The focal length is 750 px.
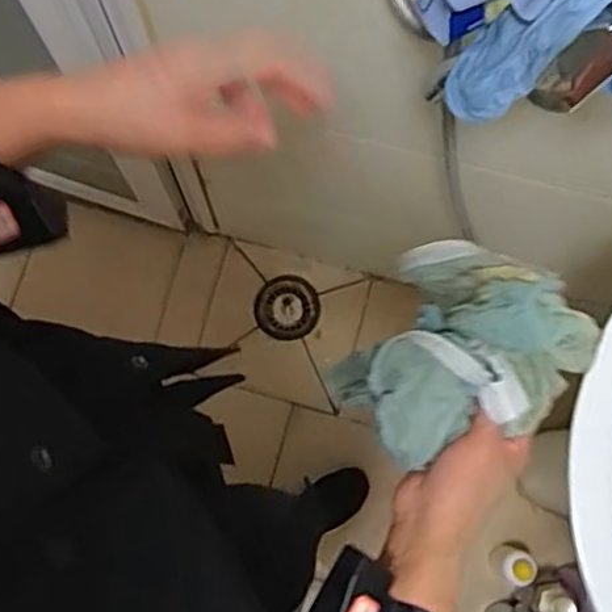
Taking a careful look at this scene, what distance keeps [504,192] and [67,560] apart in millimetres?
801

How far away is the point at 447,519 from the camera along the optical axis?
47.2 centimetres

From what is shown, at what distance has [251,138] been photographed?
42.4 centimetres

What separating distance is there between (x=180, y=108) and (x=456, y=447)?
28.0 cm

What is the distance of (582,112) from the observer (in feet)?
2.638

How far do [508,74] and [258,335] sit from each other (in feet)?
3.680

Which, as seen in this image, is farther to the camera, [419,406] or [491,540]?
[491,540]

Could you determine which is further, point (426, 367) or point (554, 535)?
point (554, 535)

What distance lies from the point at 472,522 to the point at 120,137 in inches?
12.41

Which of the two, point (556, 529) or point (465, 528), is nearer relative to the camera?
point (465, 528)

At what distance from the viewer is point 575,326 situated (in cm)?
48.8

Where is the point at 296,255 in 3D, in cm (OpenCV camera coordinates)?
(-2.1, -10.4, 153.0)

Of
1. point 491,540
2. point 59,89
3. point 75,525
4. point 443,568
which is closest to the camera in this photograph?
point 75,525

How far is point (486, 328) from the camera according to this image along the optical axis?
1.618 feet

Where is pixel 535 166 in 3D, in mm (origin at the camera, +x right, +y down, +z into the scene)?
(274, -168, 902)

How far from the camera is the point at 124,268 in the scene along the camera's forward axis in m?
1.524

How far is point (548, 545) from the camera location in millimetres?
1415

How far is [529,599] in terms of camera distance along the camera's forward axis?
1.289 metres

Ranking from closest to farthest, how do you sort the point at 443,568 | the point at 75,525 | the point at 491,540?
the point at 75,525, the point at 443,568, the point at 491,540

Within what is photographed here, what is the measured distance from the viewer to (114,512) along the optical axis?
304 millimetres

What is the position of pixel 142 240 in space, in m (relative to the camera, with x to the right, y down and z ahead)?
(-0.333, -0.132, 1.510)

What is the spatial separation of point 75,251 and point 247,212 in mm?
369

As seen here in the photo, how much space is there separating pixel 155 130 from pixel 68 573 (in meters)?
0.238
